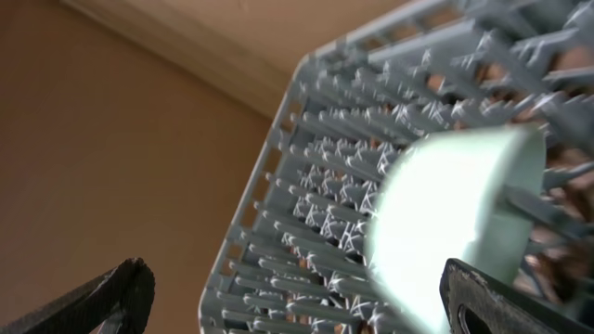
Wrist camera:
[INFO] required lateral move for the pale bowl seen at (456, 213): Right
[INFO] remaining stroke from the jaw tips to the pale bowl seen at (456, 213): 1.8 in
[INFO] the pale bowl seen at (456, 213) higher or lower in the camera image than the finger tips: Higher
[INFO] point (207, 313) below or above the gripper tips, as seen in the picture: Below
